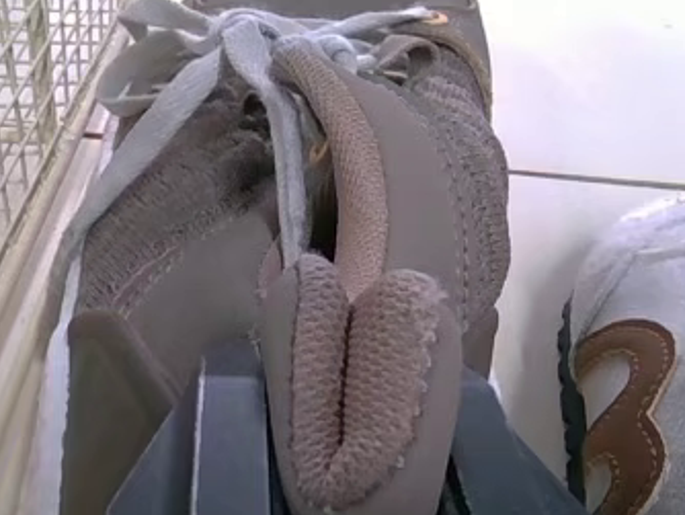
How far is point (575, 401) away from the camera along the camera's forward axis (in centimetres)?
20.4

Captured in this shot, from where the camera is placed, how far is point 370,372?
0.219ft

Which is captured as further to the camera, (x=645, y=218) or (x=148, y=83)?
(x=645, y=218)

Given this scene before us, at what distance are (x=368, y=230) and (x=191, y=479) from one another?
1.35 inches

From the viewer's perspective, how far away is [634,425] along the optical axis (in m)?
0.150

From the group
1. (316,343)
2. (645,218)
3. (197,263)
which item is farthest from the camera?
(645,218)

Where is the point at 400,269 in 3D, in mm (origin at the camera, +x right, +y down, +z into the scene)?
(5, 1, 80)

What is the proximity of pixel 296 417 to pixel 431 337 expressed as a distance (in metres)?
0.013

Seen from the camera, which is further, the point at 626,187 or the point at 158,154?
the point at 626,187

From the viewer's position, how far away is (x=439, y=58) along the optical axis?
147mm

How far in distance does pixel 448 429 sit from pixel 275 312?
0.021 meters

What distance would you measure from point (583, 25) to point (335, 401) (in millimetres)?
375

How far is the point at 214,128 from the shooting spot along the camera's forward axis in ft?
0.401

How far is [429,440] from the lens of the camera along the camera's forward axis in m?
0.063

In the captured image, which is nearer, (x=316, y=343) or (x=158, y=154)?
(x=316, y=343)

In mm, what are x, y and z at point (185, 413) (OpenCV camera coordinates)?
(-14, 14, 70)

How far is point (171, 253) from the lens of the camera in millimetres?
112

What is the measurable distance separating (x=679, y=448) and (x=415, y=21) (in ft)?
0.281

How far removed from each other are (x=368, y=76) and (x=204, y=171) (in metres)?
0.033

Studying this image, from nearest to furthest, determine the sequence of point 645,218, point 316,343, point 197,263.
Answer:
point 316,343 < point 197,263 < point 645,218

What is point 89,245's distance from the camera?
11.8 centimetres

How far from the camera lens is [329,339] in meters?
0.070

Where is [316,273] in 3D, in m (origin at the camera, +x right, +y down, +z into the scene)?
(-0.003, 0.002, 0.076)
